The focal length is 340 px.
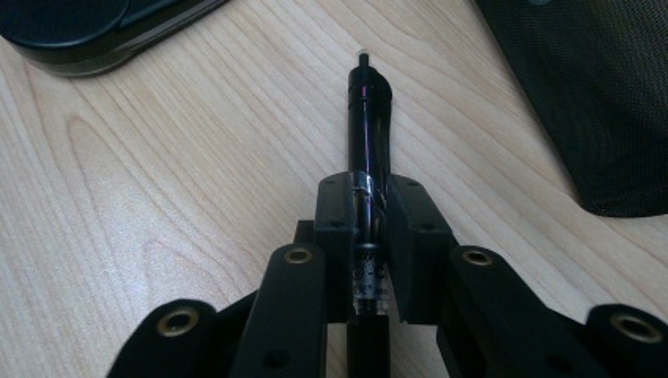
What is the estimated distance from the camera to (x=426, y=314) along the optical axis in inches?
3.05

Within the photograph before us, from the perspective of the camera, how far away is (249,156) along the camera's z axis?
4.75 inches

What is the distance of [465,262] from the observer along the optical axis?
7.0cm

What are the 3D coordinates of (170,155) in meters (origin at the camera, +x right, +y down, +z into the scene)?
(-0.057, -0.012, 0.120)

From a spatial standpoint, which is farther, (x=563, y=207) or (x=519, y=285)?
(x=563, y=207)

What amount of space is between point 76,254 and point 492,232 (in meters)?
0.133

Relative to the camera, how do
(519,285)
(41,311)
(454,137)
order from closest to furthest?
(519,285) < (41,311) < (454,137)

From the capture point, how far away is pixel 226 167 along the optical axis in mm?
119

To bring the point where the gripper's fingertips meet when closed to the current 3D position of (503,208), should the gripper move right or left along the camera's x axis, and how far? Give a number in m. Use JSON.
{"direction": "right", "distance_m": 0.049}

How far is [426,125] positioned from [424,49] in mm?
38

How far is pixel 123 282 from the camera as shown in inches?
4.04

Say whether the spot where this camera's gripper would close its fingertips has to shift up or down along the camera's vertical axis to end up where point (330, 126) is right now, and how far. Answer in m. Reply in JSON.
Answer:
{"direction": "up", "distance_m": 0.029}

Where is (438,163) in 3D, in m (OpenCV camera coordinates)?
(0.038, -0.009, 0.122)

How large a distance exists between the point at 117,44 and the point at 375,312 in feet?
0.425

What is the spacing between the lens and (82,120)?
4.88 inches

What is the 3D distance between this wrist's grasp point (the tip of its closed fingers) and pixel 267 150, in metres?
0.039

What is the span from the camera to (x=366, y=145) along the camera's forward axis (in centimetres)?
9.8

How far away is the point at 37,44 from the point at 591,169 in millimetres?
189

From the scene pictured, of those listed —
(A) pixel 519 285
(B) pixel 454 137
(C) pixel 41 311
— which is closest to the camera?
(A) pixel 519 285

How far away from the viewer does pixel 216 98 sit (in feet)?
0.426

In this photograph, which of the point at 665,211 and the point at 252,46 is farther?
the point at 252,46

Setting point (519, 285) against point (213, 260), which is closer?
point (519, 285)

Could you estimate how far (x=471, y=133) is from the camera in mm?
128

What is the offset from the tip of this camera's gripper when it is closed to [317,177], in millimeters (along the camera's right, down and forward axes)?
(-14, -10, 6)

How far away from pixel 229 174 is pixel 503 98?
0.357ft

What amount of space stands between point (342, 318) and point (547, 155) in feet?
0.323

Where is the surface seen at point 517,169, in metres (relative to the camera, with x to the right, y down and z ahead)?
(0.066, -0.007, 0.123)
